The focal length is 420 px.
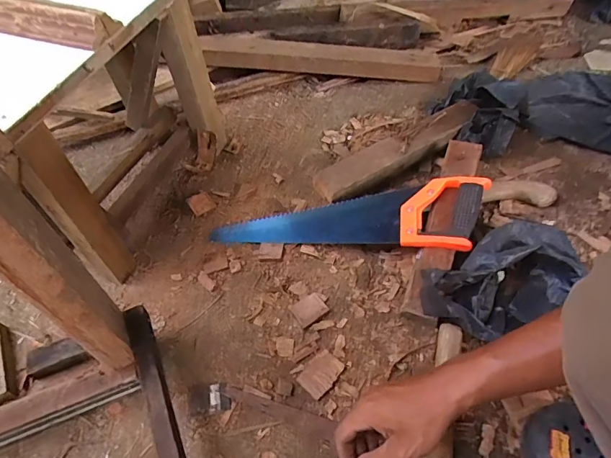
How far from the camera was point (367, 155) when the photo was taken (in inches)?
28.49

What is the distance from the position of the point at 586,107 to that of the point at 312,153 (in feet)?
1.74

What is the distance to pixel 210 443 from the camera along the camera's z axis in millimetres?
515

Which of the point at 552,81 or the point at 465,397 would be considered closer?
the point at 465,397

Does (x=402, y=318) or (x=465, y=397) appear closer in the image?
(x=465, y=397)

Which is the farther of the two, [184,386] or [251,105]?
[251,105]

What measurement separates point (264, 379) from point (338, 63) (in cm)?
63.7

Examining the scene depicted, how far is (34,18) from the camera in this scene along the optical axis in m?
0.49

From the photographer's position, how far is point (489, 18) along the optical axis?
0.99 metres

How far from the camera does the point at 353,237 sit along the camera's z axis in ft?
2.10

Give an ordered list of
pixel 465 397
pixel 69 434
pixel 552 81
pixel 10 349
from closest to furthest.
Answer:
pixel 465 397, pixel 69 434, pixel 10 349, pixel 552 81

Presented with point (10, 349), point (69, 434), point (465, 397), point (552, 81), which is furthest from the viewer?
point (552, 81)

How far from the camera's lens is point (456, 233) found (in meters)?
0.60

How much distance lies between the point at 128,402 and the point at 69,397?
0.07 metres

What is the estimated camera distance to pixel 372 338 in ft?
1.91

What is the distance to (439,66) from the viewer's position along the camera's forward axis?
90.5cm

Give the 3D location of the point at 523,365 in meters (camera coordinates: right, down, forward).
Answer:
(0.192, 0.120, 0.368)

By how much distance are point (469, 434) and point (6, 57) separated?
2.286ft

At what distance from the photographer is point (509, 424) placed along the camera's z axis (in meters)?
0.52

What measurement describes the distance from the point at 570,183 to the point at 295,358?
1.853 feet

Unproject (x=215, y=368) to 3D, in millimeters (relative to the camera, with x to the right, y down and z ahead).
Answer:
(-121, 188, 565)

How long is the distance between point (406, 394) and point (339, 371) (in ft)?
0.55

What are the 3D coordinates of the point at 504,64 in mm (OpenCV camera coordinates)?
(417, -346, 879)
